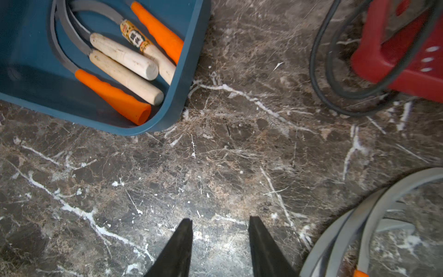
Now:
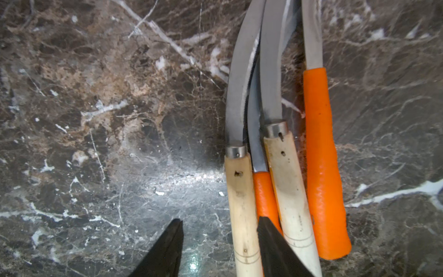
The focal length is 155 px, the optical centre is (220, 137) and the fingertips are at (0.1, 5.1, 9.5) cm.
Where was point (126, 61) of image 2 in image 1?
[256, 204]
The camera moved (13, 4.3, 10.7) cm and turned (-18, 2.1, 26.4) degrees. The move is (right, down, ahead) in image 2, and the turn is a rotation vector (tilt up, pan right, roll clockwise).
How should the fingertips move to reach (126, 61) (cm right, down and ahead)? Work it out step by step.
Same point in image 1: (256, 204)
Lens distortion: small
Corrected for the turn = (256, 204) rotated by (18, -2.1, -26.4) degrees = (262, 133)
Shift in x = 262 - 126 = 136 px
Pixels from centre = 262 - 220 = 42 px
Depth = (focal length × move right - pixels from centre × move ahead) / shift = (155 × 13 - 42 × 10.7) / 136 = (2015 - 449.4) / 136 = 1565.6 / 136 = 11.5 cm
Right of the camera ≈ -7.0 cm
Down from the camera ≈ -5.3 cm
From the fingertips = (right, down, depth) - fingertips = (-7.0, -5.3, 11.5) - (0.1, 5.1, 9.5) = (-7.1, -10.4, 2.0) cm
Between the fingers? no
